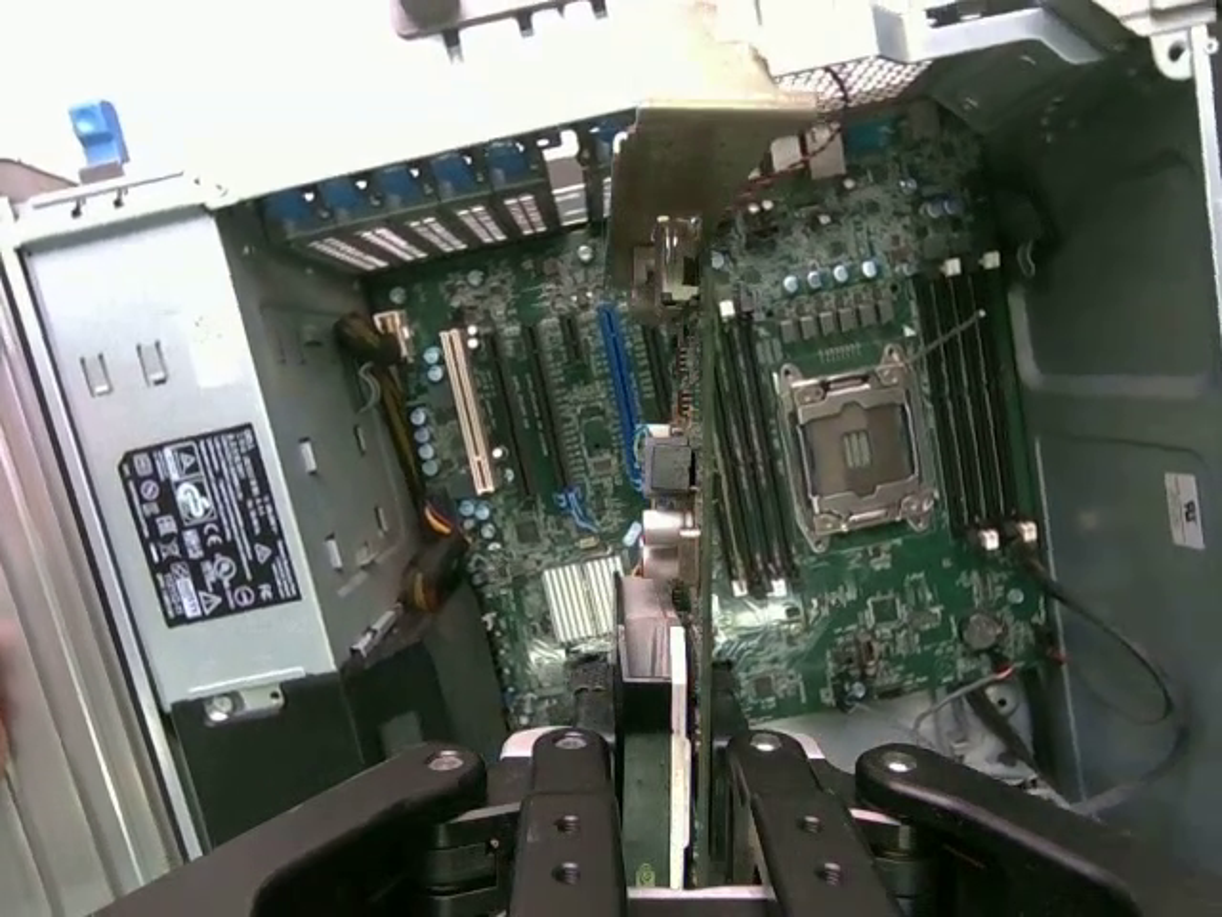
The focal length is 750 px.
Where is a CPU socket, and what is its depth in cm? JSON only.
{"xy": [854, 438], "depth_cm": 39.9}
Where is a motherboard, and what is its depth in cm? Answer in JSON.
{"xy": [871, 482], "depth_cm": 40.1}
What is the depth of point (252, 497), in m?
0.260
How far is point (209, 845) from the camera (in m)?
0.275
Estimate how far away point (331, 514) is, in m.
0.295
